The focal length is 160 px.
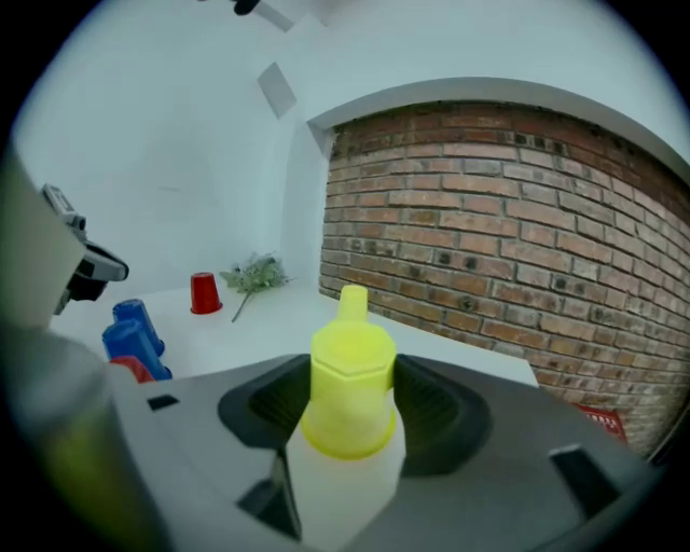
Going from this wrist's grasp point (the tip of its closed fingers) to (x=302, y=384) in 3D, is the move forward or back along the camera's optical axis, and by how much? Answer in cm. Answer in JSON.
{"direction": "back", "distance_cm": 3.1}

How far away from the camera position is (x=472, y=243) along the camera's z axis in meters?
0.40

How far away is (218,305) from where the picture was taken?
294 millimetres

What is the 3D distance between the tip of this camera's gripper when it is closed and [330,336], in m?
0.02

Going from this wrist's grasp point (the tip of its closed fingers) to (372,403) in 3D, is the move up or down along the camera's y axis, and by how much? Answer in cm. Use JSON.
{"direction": "down", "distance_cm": 1.9}

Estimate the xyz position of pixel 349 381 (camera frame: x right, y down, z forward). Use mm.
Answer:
(-1, 52, 71)

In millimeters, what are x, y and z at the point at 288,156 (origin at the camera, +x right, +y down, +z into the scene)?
(-241, -448, 517)

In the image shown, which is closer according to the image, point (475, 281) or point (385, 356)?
point (385, 356)

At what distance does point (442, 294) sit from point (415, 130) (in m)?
0.57

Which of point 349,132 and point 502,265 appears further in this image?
point 349,132

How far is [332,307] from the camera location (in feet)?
1.28

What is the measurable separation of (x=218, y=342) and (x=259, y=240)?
21.42 inches

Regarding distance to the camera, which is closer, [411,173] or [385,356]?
[385,356]

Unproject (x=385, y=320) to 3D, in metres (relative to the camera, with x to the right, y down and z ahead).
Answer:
(0.074, 0.102, 0.347)

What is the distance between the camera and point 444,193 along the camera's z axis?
42.9cm

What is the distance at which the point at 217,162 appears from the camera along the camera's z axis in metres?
0.42

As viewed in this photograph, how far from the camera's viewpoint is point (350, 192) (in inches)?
24.18

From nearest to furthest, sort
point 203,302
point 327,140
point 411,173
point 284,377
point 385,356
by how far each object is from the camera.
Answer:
point 284,377 → point 385,356 → point 203,302 → point 411,173 → point 327,140

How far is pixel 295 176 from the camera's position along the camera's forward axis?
1.849ft

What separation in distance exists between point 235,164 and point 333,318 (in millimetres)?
680

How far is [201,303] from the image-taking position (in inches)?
10.25

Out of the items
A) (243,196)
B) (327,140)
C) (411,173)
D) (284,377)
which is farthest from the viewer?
(327,140)

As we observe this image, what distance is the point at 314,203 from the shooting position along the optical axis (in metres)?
0.66

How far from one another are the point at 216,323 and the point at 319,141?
78.0 cm

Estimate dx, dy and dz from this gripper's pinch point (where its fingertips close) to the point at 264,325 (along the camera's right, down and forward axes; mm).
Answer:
(-157, 43, 171)

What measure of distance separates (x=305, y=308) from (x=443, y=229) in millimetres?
452

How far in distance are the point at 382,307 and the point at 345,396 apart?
531mm
